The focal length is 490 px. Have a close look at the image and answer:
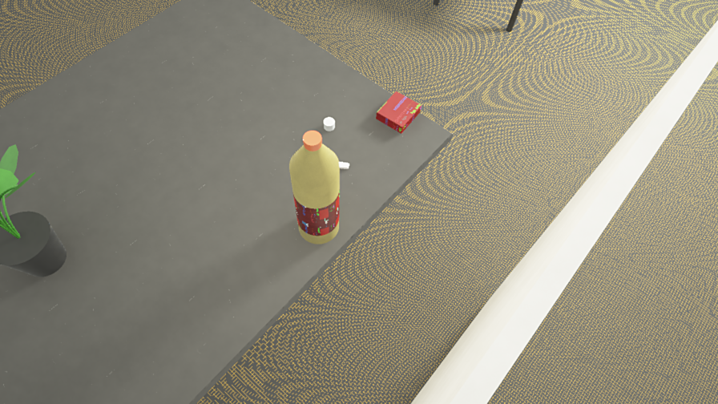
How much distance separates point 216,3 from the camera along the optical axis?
1.41 metres

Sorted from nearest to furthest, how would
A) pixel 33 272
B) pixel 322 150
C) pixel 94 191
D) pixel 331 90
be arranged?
pixel 322 150
pixel 33 272
pixel 94 191
pixel 331 90

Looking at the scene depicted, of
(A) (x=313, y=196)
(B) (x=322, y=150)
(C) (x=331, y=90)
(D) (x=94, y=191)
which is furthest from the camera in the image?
(C) (x=331, y=90)

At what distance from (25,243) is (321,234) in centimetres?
55.1

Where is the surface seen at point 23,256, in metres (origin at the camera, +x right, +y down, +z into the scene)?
(-0.613, 0.100, 0.894)

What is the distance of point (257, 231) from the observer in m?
1.05

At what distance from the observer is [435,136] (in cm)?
119.4

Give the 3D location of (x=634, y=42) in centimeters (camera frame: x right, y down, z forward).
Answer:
(131.2, -75.8, 233.0)

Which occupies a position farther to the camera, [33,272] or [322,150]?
[33,272]

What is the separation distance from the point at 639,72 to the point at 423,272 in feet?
4.75

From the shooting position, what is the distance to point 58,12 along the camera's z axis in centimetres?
228.7

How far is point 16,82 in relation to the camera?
206.4 cm

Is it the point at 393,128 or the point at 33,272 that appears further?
the point at 393,128

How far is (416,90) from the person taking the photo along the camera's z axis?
6.980ft

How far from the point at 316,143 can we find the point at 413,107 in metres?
0.48

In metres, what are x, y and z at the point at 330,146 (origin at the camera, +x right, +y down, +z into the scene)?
(-0.068, -0.133, 1.168)

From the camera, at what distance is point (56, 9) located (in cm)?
229.7

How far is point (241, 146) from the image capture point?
1158 millimetres

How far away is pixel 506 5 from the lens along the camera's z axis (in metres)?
2.43

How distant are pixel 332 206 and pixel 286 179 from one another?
0.23m

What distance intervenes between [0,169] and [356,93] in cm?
77.2

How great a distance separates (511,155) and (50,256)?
1.62 meters
